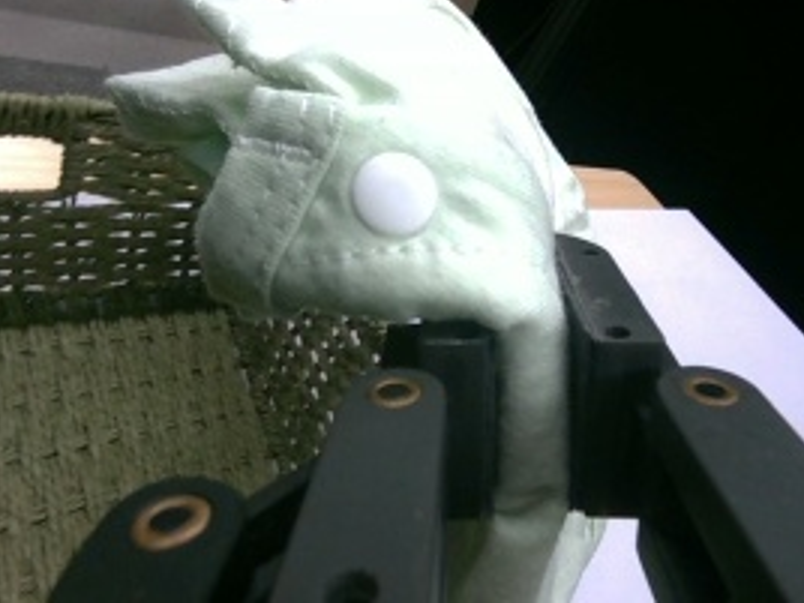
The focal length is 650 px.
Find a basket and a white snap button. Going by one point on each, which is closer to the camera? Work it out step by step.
Basket: at (46, 379), depth ≈ 28.8 cm
White snap button: at (394, 184), depth ≈ 8.2 cm
Depths: 8.2 < 28.8
Answer: white snap button
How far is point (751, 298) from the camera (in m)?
0.713
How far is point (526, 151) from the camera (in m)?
0.101
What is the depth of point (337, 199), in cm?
8.2
